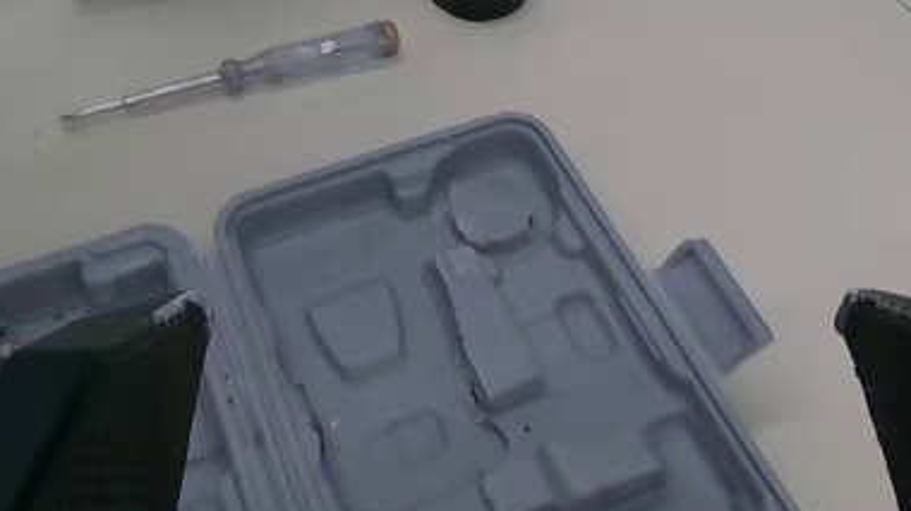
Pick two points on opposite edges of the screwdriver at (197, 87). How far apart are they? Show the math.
Real size ≈ 13.3 cm
Endpoints: (63, 122), (398, 36)
Size in pixels = sqrt((398 - 63)^2 + (122 - 36)^2) = 346 px
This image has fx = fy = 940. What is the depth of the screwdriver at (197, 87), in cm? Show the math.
Distance from the camera = focal length * real size / size in pixels = 940 * 13.3 / 346 = 36.1 cm
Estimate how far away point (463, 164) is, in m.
0.32
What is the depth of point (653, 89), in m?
0.37
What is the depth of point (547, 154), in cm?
32.2
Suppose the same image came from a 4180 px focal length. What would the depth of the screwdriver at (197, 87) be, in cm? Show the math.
Distance from the camera = focal length * real size / size in pixels = 4180 * 13.3 / 346 = 160.7 cm
